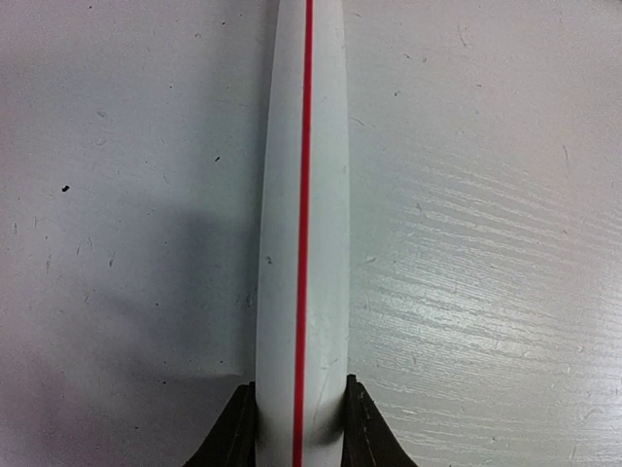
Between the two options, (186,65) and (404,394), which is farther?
(186,65)

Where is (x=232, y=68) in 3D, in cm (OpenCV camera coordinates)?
(-2.8, -6.4, 12.2)

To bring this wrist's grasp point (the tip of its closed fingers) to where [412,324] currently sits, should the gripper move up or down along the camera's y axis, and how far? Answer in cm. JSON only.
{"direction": "up", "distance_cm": 2.1}

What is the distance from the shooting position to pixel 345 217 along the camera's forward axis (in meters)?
0.103

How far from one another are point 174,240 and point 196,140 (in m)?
0.038

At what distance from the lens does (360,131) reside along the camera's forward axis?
0.373 feet

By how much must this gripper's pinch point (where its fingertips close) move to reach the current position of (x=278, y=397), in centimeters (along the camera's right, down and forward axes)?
(-0.7, -0.4, -0.9)

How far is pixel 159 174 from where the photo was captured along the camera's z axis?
11.4cm

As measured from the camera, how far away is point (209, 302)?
104 mm

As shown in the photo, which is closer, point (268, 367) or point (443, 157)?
point (268, 367)

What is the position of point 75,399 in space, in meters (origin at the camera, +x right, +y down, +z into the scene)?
(-0.090, 0.068, 0.097)

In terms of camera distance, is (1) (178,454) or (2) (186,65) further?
(2) (186,65)

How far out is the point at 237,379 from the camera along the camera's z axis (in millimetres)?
98

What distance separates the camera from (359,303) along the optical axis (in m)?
0.102

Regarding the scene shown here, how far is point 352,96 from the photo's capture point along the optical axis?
0.117 metres

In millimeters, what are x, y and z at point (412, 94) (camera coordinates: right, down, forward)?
(42, -51, 116)

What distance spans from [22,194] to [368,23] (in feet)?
0.580

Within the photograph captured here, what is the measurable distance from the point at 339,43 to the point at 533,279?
118 mm

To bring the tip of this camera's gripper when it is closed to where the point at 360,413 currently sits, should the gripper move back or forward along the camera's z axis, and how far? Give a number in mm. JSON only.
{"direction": "back", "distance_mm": 20}

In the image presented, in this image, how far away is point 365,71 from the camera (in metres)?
0.119

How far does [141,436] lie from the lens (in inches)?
3.70

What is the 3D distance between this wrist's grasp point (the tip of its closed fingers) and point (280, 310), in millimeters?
28

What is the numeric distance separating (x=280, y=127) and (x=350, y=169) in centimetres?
2.8

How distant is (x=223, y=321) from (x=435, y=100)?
0.368 feet

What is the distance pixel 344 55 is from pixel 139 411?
0.155 metres
